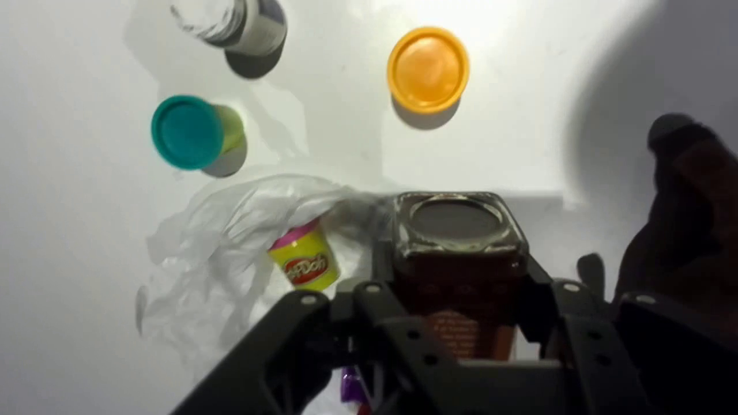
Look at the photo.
### What depth would a depth sensor at the camera report for the jar at (460, 253)? Reply in plain English.
About 13.7 cm.

### How much depth separates pixel (631, 81) from pixel (137, 343)? Reply in plain English.
It's 12.4 cm deeper.

### For pixel (435, 83) and pixel (79, 148), whose distance to the camera is larger? Reply in plain English.
It's pixel (79, 148).

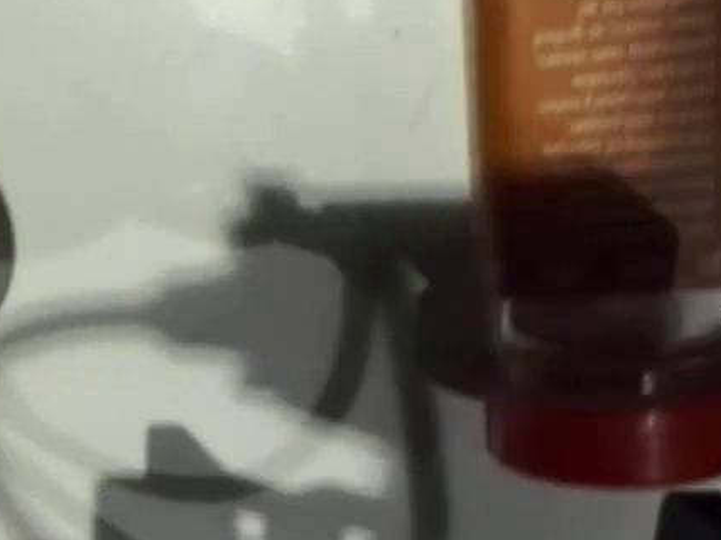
### What depth would a depth sensor at the camera report for the tabletop at (119, 34)? Reply in plain English.
About 24.0 cm.

### How much depth separates pixel (541, 24) from pixel (406, 458)? Reply in plain English.
It's 6.0 cm deeper.

### For pixel (102, 365) and pixel (672, 537), whose distance to the camera is larger? Reply in plain English.
It's pixel (102, 365).

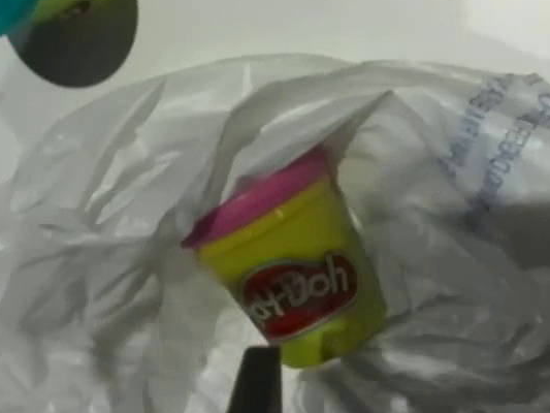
### What depth would a depth sensor at the camera report for pixel (466, 129)? Reply in plain English.
About 19.5 cm.

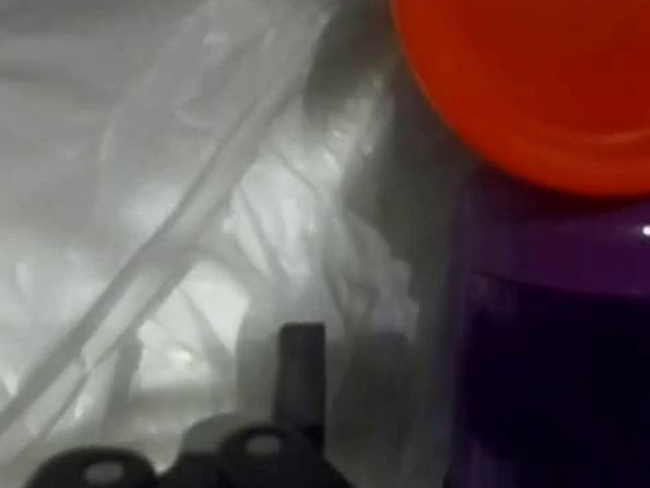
### What depth would a depth sensor at the camera report for the purple tub at (607, 400)? Reply in plain English.
About 13.0 cm.

